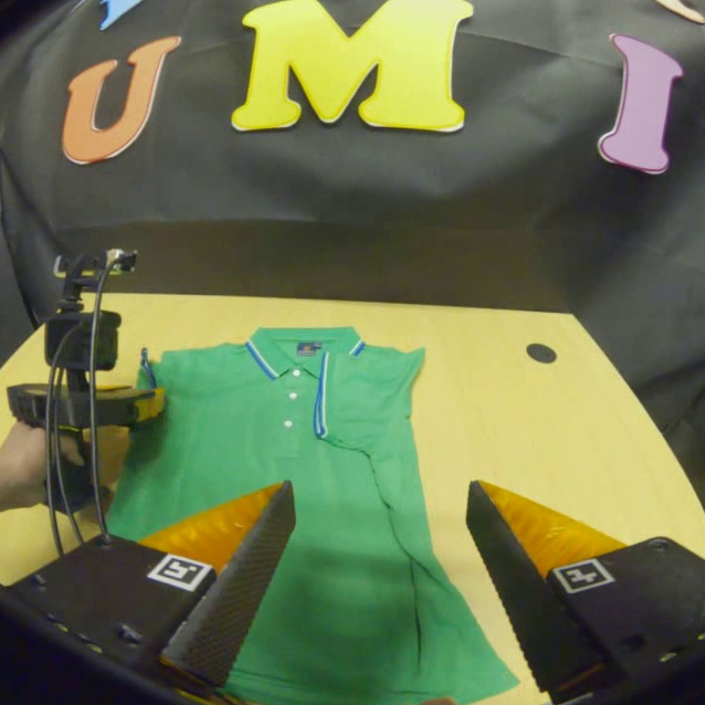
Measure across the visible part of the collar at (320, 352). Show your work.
Actual size ~ 16.0 cm
Endpoints: (251, 353), (358, 352)
Apparent size = sqrt((358 - 251)**2 + (353 - 352)**2) = 107 px
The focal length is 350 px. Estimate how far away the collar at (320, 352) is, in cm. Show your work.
Distance = focal length * actual size / apparent size = 350 * 16.0 / 107 = 52.3 cm
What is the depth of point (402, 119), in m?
0.41
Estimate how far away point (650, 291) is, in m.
0.55
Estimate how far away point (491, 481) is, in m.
0.34
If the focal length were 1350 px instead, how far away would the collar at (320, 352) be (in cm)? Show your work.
Distance = focal length * actual size / apparent size = 1350 * 16.0 / 107 = 201.9 cm
